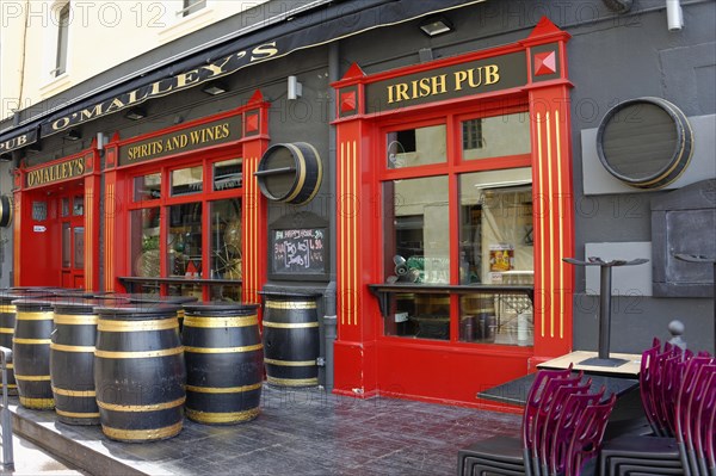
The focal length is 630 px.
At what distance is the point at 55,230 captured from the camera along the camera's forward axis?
12008mm

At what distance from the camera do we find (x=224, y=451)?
4.42m

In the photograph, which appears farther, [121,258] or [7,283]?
[7,283]

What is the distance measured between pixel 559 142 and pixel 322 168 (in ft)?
8.36

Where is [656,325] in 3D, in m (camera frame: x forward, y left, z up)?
(4.59, -2.16, -0.63)

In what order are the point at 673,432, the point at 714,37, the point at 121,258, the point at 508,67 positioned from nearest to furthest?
1. the point at 673,432
2. the point at 714,37
3. the point at 508,67
4. the point at 121,258

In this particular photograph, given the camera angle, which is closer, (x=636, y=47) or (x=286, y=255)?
(x=636, y=47)

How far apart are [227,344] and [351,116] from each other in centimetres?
257

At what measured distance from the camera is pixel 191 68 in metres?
6.98

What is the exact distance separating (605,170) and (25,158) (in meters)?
11.1

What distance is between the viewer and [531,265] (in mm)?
5398

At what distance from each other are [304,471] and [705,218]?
3187mm

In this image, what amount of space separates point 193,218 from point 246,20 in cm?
263

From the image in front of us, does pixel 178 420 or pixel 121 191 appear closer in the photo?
pixel 178 420

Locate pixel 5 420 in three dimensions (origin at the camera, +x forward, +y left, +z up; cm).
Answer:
(471, 262, -136)

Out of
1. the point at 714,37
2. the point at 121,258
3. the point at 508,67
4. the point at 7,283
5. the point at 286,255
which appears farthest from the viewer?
the point at 7,283

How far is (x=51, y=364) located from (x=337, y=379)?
255 centimetres

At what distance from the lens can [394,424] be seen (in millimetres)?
5113

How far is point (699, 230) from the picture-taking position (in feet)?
14.4

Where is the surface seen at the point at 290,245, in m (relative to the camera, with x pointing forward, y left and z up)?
(6.91, 0.73, -0.08)

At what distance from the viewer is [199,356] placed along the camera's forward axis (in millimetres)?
5039

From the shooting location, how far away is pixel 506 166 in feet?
18.1

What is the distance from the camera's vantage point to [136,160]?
9109mm
